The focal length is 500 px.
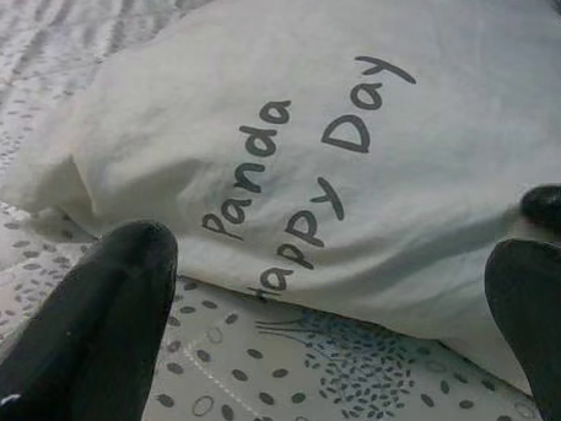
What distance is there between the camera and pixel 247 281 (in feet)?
0.86

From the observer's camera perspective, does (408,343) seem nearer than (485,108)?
No

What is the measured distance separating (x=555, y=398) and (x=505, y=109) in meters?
0.18

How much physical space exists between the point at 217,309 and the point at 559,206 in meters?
0.17

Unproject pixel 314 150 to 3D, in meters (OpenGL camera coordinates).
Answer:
(0.017, 0.029, -0.238)

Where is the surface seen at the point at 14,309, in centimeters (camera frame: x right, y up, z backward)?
(-13.1, -4.9, -25.2)

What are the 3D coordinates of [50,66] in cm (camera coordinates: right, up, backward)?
(-20.9, 13.1, -47.0)

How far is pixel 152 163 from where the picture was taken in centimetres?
25.5

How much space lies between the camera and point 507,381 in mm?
269

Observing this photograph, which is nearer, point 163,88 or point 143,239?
point 143,239

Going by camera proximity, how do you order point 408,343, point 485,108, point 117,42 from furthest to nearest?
1. point 117,42
2. point 408,343
3. point 485,108

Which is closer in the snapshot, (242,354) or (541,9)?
(242,354)

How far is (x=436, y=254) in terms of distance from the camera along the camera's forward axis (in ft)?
0.72

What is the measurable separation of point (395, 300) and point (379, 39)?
0.441ft

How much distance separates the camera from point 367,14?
0.913 ft

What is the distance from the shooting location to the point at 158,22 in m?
0.61

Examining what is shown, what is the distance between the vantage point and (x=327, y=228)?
23.6 cm

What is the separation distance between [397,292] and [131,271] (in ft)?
0.57

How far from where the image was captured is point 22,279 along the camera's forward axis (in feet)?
0.88

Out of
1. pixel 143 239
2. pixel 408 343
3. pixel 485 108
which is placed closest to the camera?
pixel 143 239

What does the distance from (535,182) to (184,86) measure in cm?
17.5

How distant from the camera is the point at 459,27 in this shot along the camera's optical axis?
10.73 inches

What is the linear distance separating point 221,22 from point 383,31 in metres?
0.10
